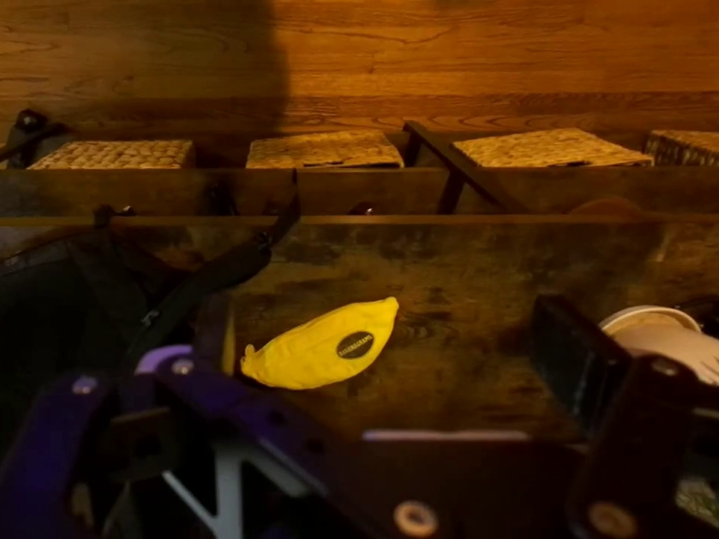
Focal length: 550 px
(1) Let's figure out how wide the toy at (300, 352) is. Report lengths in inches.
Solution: 3.4
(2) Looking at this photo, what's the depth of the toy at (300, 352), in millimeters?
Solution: 694
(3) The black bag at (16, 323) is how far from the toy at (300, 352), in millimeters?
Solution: 338
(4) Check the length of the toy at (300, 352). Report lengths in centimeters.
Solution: 19.5
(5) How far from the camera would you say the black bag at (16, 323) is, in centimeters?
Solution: 63.6
